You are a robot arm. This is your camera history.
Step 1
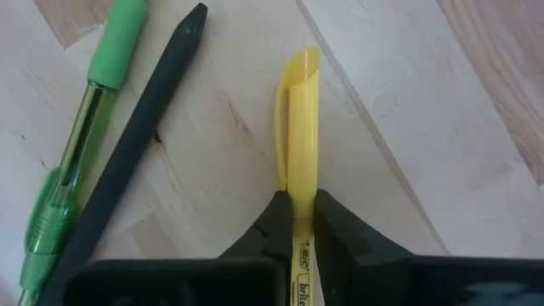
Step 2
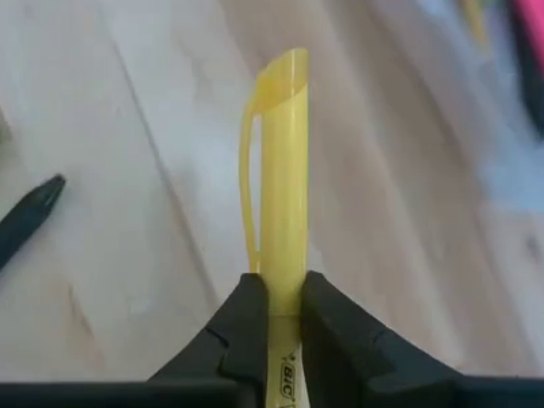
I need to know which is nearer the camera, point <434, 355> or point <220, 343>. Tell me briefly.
Looks like point <220, 343>.

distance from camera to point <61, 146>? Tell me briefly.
Estimated at 5.6 inches.

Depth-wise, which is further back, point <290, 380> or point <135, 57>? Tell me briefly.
Point <135, 57>, I'd say.

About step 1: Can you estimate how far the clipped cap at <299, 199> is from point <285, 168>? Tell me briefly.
Best guess: 0.5 inches.

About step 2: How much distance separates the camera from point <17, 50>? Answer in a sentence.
Its depth is about 5.6 inches.

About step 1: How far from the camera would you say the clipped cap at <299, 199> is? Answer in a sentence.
The camera is 3.8 inches from the clipped cap at <299, 199>.

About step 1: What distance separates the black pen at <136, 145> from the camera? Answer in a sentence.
It's 3.7 inches away.

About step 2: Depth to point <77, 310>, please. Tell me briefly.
5.5 inches or so.

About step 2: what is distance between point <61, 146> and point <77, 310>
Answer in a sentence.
I'd say 2.2 inches.

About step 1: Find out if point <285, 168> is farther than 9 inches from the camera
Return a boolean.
false

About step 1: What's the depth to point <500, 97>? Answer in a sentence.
The camera is 4.0 inches from point <500, 97>.

